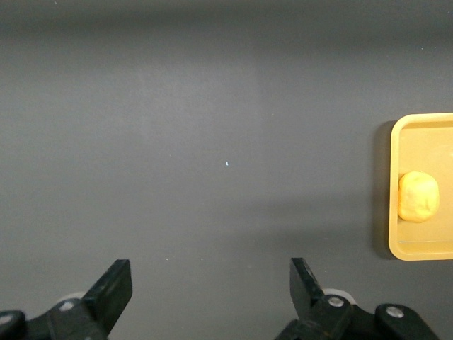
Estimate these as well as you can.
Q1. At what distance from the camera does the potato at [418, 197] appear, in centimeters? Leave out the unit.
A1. 46.3

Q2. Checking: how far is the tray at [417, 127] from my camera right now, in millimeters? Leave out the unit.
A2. 494

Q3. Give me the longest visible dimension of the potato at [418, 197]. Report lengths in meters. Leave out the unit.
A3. 0.088

